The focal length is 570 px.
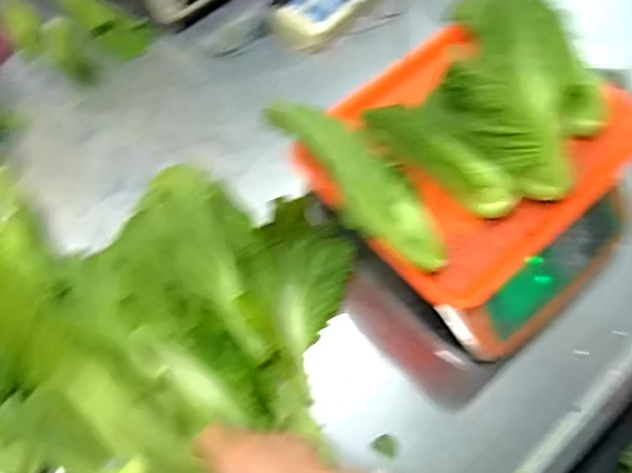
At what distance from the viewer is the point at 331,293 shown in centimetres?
60.3

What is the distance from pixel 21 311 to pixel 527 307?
1.664ft

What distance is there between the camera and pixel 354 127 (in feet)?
1.870

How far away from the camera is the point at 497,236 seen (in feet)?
1.708

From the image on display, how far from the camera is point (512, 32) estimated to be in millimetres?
533

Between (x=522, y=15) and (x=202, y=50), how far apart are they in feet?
1.367

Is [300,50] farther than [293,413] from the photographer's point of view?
Yes

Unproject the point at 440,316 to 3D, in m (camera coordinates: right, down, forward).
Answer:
(0.128, 0.082, 0.587)

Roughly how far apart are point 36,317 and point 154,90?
0.327 metres

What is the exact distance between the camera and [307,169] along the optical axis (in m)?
0.540

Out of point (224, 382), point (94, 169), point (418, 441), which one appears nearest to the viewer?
point (224, 382)

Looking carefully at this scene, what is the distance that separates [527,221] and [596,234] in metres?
0.117

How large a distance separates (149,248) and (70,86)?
0.300m

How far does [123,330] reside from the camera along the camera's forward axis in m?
0.539

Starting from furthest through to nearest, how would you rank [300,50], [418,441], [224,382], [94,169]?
[300,50] → [94,169] → [418,441] → [224,382]

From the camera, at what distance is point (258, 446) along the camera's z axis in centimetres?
40.1

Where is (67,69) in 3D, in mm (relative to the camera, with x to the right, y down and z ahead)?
(-323, -218, 731)

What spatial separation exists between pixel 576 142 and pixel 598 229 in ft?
0.326

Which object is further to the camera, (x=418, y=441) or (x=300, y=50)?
(x=300, y=50)

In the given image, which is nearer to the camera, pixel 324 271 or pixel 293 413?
pixel 293 413

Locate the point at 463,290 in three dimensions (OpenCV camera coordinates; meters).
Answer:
(0.125, 0.046, 0.486)

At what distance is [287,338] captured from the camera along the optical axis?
570mm

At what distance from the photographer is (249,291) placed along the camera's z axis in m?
0.570
